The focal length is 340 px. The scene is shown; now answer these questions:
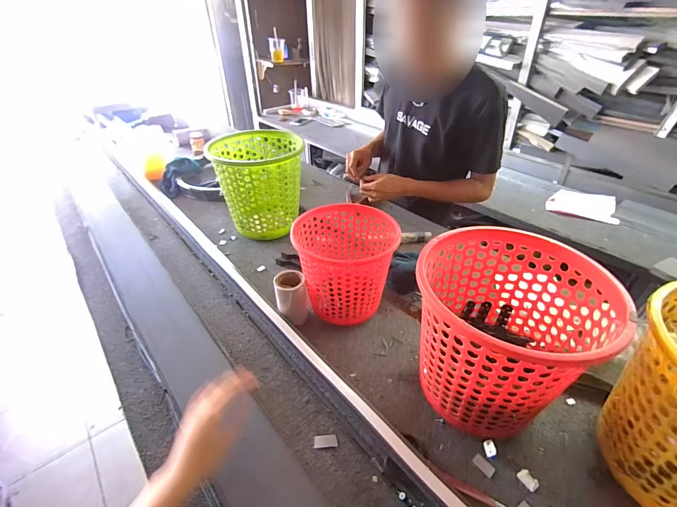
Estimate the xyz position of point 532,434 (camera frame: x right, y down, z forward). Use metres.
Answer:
(0.303, 0.282, 0.526)

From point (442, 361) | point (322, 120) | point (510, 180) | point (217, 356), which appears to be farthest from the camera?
point (322, 120)

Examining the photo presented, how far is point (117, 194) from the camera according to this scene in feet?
4.23

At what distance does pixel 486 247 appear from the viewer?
0.55 m

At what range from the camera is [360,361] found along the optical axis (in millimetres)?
637

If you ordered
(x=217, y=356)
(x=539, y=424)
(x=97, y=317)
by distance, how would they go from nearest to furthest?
1. (x=539, y=424)
2. (x=217, y=356)
3. (x=97, y=317)

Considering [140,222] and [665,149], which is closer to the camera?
[140,222]

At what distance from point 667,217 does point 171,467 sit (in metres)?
1.82

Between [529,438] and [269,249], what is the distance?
72.9 centimetres

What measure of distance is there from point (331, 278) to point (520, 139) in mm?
1646

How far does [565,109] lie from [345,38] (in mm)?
1624

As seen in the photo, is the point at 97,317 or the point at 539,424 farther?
the point at 97,317

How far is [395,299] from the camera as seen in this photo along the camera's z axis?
2.530 feet

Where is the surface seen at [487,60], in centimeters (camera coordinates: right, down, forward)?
(74.6, -96.8, 168.7)

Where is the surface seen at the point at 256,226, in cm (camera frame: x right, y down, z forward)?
(-23.2, -7.5, 95.2)

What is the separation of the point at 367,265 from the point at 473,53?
0.69m

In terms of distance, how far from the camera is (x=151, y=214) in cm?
113.1

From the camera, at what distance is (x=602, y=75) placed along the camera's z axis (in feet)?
4.58

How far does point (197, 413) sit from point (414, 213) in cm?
88.2

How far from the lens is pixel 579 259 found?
48.0 cm

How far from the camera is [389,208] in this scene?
1147 mm

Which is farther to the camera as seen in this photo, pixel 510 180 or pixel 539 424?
pixel 510 180

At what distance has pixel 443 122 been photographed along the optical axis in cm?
96.4
